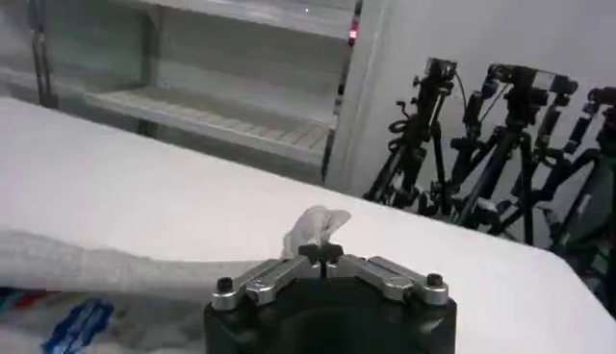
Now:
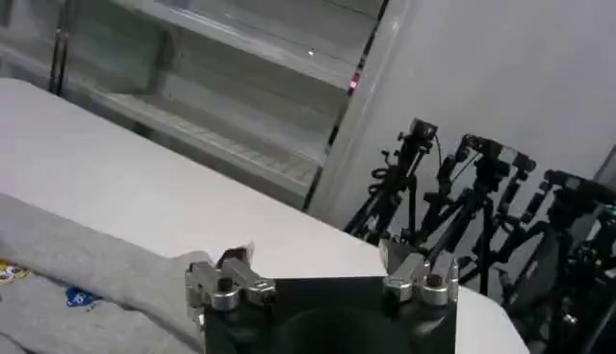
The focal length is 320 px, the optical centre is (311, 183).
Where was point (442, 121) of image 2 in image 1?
[461, 57]
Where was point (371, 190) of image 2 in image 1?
[391, 147]
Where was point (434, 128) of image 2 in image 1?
[453, 65]
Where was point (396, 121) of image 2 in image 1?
[408, 66]
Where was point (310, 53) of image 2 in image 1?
[305, 9]
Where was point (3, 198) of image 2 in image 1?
out of view
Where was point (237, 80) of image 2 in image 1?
[230, 53]
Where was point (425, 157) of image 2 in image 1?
[447, 99]
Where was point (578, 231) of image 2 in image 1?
out of view
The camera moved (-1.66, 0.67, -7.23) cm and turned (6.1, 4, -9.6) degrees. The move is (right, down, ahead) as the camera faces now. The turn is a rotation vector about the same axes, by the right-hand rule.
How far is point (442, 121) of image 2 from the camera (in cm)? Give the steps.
Same point in image 1: (461, 57)
Lens distortion: small
With the camera's turn undone = (461, 57) rotated by (-6.1, -4, 9.6) degrees = (445, 121)
Parallax in x = 445 - 442 = 3 px, too small to triangulate
Depth by eye ≈ 141.7 cm
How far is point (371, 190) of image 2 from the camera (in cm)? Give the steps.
Same point in image 1: (391, 147)
Lens distortion: small
With the camera's turn undone = (391, 147) rotated by (-6.1, -4, 9.6) degrees = (369, 193)
Parallax in y = 193 - 190 = 3 px, too small to triangulate
Depth by eye ≈ 108.1 cm
